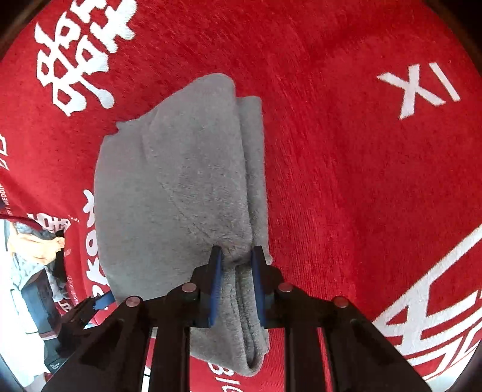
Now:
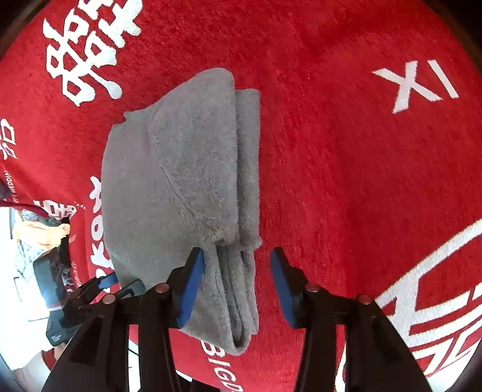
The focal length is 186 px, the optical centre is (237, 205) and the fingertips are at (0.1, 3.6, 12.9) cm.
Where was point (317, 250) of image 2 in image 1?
[328, 265]
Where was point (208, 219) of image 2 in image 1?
[223, 239]
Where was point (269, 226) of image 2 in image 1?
[278, 243]
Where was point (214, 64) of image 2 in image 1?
[211, 70]
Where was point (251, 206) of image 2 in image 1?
[260, 223]
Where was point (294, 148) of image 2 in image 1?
[300, 159]
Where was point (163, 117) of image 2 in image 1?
[159, 128]
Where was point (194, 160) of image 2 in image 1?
[198, 176]
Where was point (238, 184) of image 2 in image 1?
[248, 201]
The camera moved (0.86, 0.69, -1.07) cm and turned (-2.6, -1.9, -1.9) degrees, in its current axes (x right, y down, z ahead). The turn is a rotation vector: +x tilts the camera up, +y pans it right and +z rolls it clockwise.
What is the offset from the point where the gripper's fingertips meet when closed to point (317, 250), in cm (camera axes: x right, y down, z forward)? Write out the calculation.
Same point in image 1: (328, 265)
Lens distortion: too large to triangulate
Depth by eye: about 14.3 cm
Right of the camera: about 6.8 cm
Down from the camera: about 3.8 cm
From the fingertips = (right, down, depth) - fingertips = (6.8, 3.8, 14.3) - (0.1, 3.6, 12.9) = (6.7, 0.2, 1.4) cm
Is that point where the fingertips would close? no
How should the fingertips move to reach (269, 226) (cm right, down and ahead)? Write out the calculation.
Same point in image 1: (278, 243)
Lens distortion: small
Corrected for the turn = (278, 243) rotated by (2.6, 1.9, 1.9) degrees = (283, 236)
Parallax in x = 283 - 269 = 14 px
Pixels from centre = 283 - 237 = 46 px
Depth = (focal length * move right - pixels from centre * move ahead) / parallax = (186 * 0.86 - 46 * (-1.07)) / 14 = (159.96 - (-49.22)) / 14 = 209.18 / 14 = 14.9 cm
Right of the camera: about 2.7 cm
Down from the camera: about 1.8 cm
From the fingertips = (right, down, depth) - fingertips = (2.7, 1.8, 14.9) - (0.1, 3.6, 12.9) = (2.6, -1.8, 2.0) cm
Is that point where the fingertips would close? no
